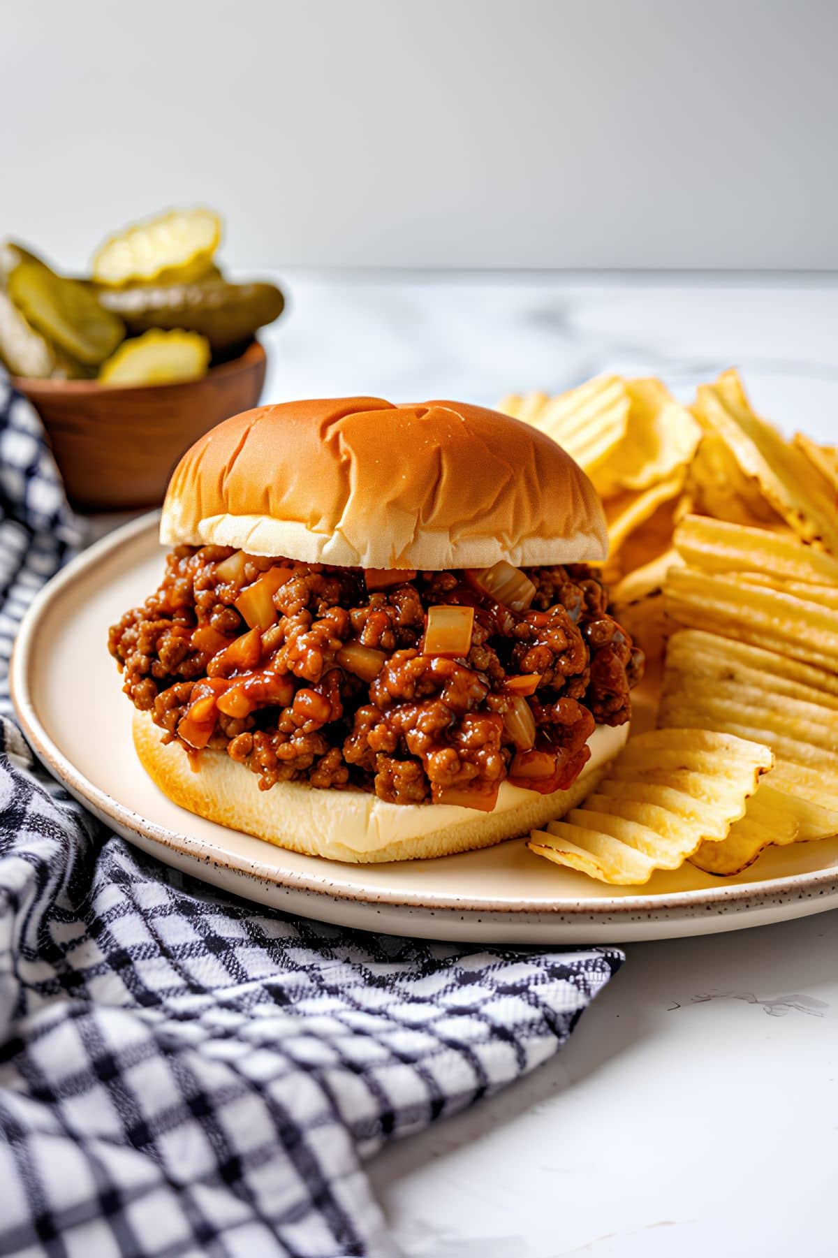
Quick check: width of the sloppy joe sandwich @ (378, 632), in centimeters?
Approximately 12.1 centimeters
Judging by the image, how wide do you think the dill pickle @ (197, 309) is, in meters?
Approximately 0.026 meters
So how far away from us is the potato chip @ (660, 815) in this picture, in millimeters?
Approximately 388 millimeters
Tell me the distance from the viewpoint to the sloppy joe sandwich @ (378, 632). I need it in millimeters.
Approximately 397 millimeters
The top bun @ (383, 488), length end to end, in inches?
Approximately 4.0 inches
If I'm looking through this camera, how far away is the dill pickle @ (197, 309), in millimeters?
Approximately 636 millimeters
